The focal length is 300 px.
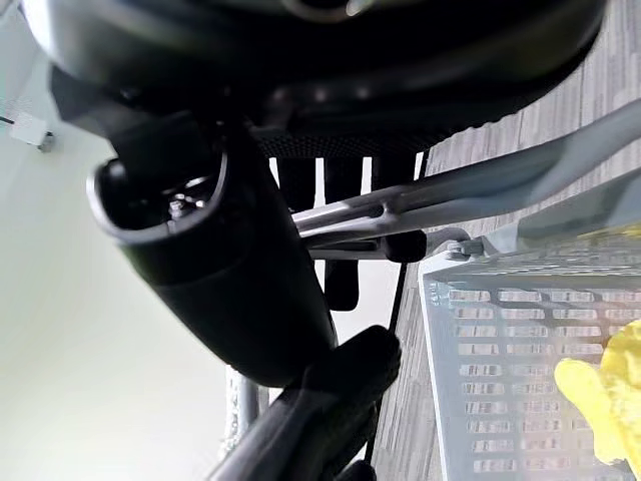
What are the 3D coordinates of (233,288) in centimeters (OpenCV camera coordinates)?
(-1.9, 0.8, 6.5)

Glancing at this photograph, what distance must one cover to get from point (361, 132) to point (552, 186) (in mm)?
49

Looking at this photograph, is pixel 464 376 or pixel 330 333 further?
pixel 464 376

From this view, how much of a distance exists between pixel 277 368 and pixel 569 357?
0.307 meters

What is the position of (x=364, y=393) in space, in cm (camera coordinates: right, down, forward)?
(1.1, 3.5, 7.4)

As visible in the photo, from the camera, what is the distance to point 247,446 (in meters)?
0.061

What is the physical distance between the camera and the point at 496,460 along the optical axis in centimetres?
24.3

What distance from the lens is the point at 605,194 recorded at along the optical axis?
4.52 inches

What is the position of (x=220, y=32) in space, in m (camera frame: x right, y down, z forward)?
(-0.016, -0.034, 0.048)

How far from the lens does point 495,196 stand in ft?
0.254

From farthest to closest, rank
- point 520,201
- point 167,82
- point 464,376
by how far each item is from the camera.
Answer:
point 464,376, point 520,201, point 167,82

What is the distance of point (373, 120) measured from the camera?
0.211 ft

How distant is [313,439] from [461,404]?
23.2 cm

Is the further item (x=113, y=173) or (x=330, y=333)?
(x=330, y=333)

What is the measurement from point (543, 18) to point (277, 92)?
45 millimetres

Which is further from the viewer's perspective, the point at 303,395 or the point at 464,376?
the point at 464,376

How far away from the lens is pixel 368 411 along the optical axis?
0.254 feet

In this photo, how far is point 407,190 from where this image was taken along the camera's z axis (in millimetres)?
84

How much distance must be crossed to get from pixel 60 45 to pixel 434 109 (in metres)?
0.067

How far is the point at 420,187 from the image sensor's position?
0.083 m

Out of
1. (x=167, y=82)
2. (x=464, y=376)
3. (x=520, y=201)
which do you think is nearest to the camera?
(x=167, y=82)

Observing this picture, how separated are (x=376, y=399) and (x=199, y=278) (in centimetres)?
5.5

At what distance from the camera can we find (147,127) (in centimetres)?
5.4
